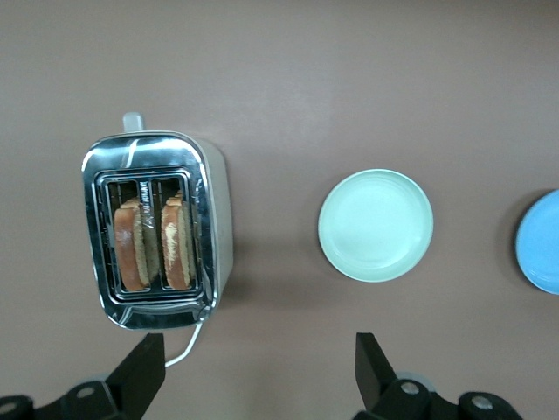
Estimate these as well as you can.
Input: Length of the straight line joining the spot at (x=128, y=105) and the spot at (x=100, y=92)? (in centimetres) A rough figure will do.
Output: The distance is about 5 centimetres.
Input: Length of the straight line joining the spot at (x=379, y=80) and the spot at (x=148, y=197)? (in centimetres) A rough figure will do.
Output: The distance is about 41 centimetres.
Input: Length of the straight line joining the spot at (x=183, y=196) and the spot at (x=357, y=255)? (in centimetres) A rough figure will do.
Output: The distance is about 34 centimetres.
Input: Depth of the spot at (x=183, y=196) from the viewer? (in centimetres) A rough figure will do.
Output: Maybe 41 centimetres.
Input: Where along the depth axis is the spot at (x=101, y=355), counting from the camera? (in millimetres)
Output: Roughly 624 millimetres from the viewpoint.
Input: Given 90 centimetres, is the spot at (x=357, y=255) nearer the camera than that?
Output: yes
